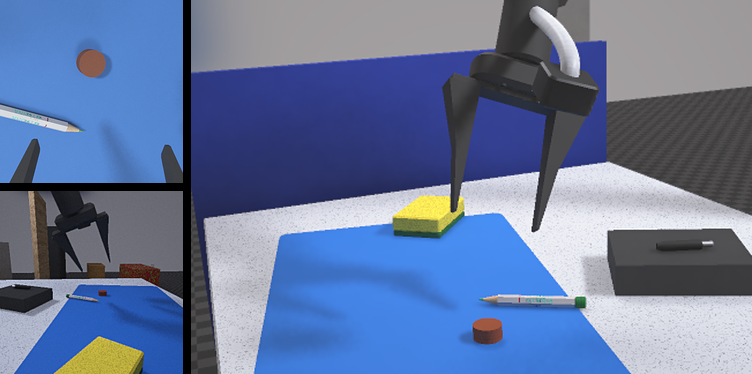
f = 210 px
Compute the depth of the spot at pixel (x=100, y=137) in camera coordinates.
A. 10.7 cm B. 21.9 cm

B

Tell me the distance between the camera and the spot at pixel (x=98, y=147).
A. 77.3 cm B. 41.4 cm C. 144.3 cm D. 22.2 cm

D

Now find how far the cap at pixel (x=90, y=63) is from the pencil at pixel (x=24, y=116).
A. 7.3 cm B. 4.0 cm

A

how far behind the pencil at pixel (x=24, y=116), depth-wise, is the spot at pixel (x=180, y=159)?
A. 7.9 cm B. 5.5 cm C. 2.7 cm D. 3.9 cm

A

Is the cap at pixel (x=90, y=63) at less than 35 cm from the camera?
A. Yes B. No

A

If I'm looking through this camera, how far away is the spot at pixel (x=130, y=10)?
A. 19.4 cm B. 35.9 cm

A

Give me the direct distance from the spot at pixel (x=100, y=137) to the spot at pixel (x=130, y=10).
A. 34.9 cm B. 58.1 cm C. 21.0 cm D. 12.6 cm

D

